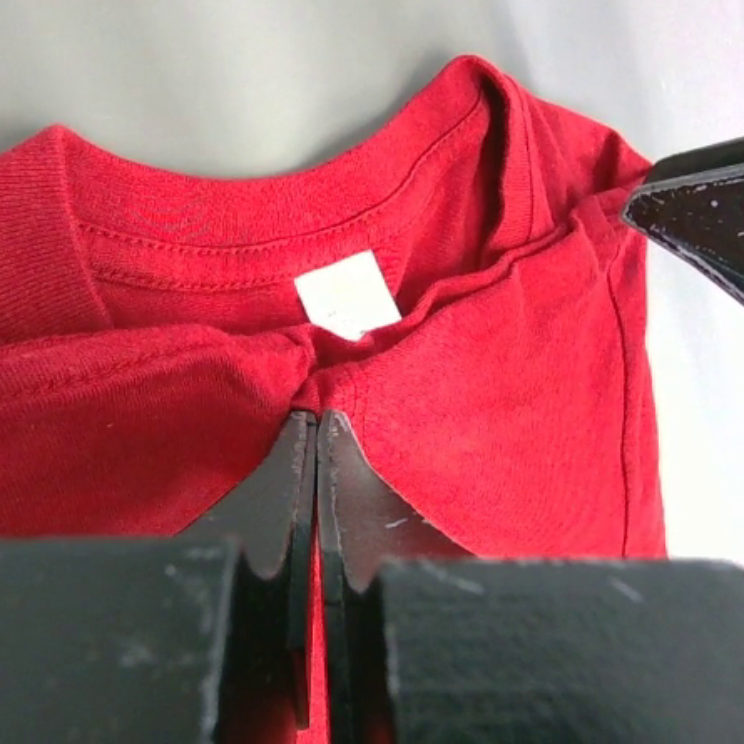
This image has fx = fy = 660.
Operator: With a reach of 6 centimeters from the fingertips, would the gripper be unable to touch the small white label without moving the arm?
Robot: no
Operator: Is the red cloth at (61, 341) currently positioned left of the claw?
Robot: yes
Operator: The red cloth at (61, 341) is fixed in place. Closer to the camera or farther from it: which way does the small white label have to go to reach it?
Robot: closer
